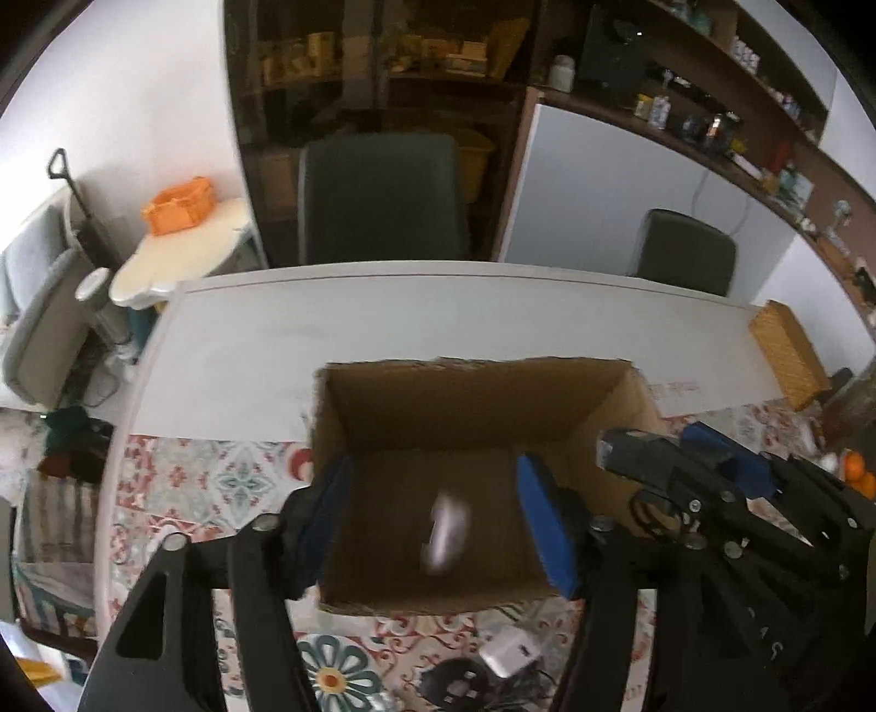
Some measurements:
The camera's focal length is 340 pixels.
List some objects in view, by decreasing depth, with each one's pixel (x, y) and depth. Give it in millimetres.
orange plastic basket: [177, 208], 898 mm
white side table: [207, 257], 886 mm
black chair: [366, 196], 686 mm
black chair: [678, 250], 538 mm
small white object: [450, 515], 293 mm
open cardboard box: [411, 432], 289 mm
small white object: [513, 648], 196 mm

